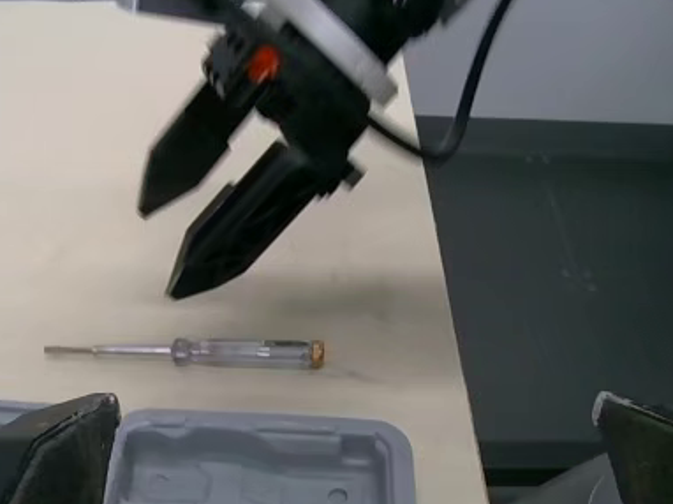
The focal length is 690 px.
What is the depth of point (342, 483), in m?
0.273
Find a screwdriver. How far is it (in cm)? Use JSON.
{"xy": [185, 351], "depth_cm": 32.2}
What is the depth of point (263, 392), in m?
0.313
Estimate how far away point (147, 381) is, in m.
0.314
